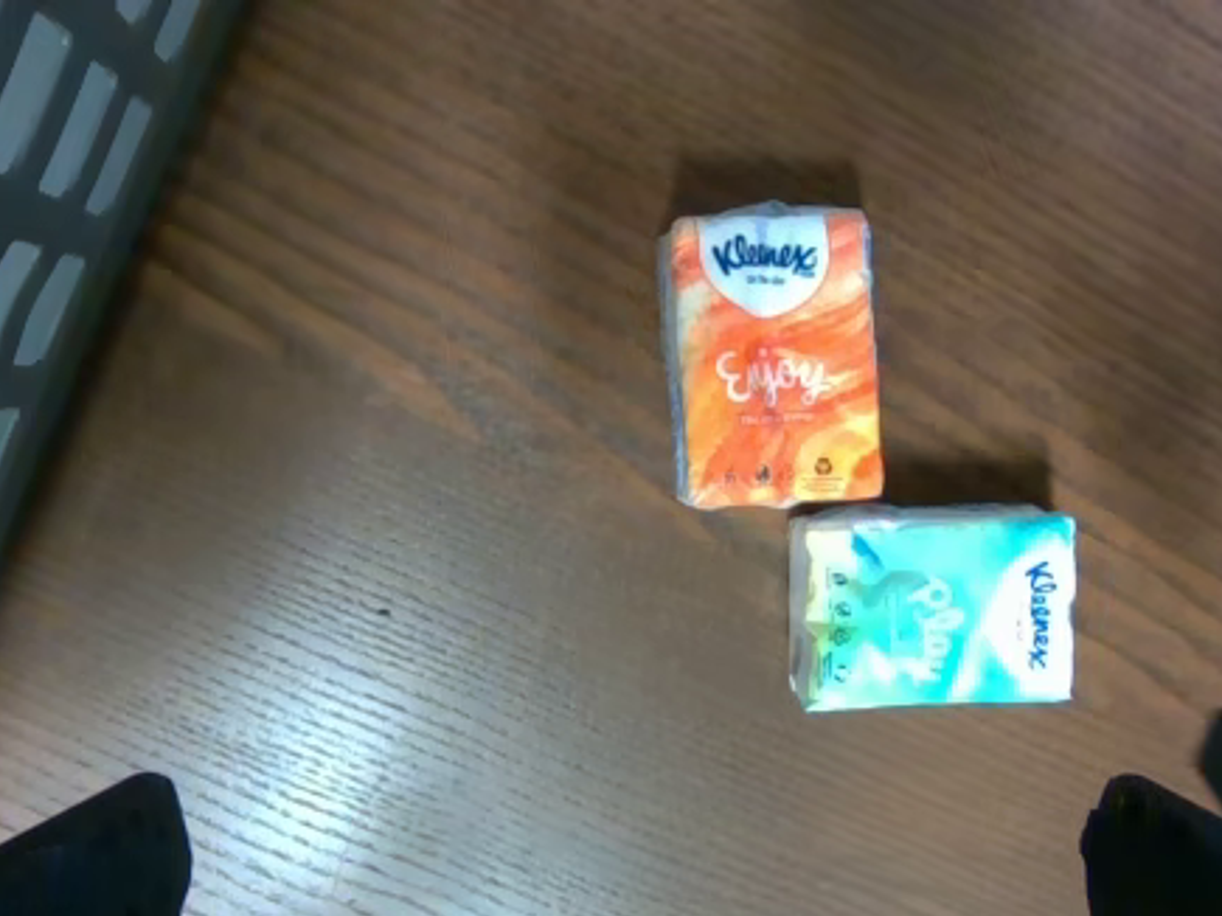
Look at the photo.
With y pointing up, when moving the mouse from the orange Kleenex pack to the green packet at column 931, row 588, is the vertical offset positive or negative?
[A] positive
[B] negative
B
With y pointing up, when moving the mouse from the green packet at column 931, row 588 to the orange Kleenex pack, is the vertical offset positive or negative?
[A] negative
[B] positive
B
